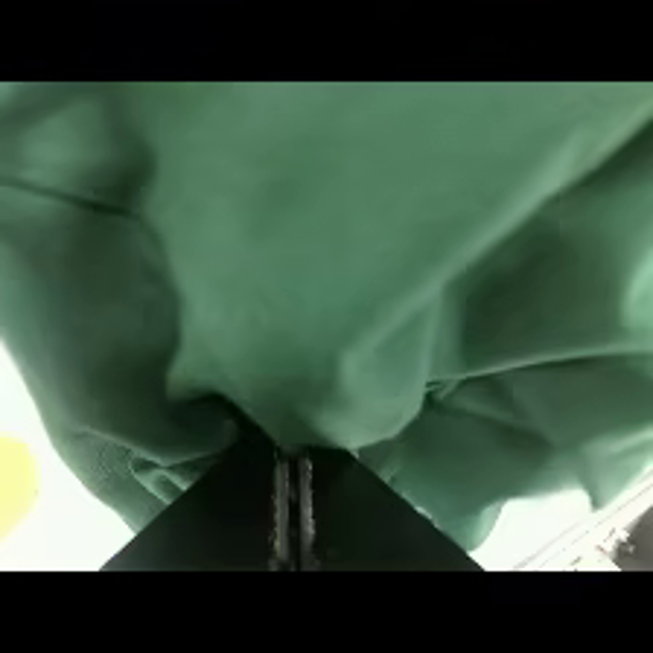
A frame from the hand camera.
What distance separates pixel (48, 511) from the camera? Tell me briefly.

Depth: 17.9cm.

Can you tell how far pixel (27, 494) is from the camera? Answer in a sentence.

That's 17.2cm.

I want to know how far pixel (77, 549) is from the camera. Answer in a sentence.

The camera is 19.0cm from pixel (77, 549).

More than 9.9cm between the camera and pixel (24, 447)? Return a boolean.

true

